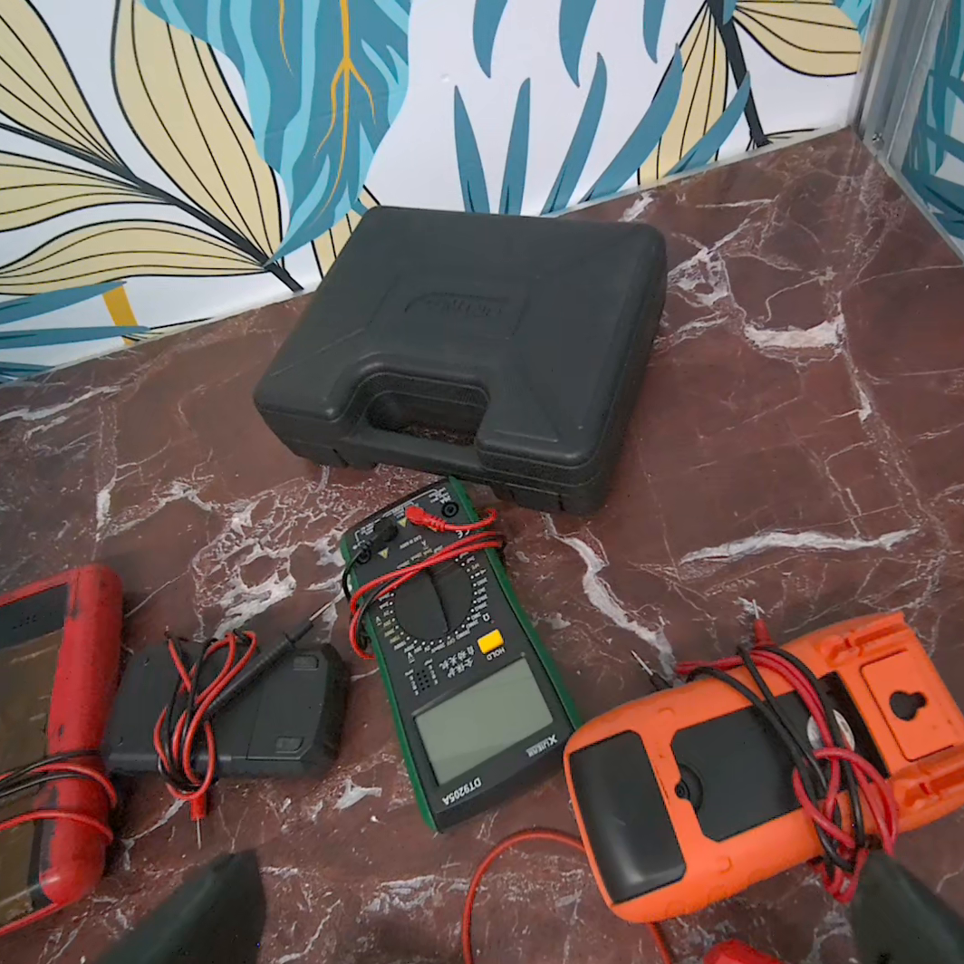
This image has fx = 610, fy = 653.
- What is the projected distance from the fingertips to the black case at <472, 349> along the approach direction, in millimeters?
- 317 mm more.
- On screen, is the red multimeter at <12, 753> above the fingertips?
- Yes.
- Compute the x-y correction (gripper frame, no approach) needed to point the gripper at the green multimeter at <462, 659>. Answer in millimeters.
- You'd move 46 mm to the left and 108 mm down.
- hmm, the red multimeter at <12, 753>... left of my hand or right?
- I'm going with left.
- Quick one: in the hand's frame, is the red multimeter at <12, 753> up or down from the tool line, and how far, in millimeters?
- For the arm to point straight at the red multimeter at <12, 753>, its up/down shift in the gripper frame is 155 mm down.
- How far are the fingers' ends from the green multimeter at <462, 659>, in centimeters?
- 22.7 cm.
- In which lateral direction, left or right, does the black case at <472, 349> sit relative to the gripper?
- From what I can see, left.
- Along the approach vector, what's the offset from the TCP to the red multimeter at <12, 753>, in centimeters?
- Approximately 17.8 cm.
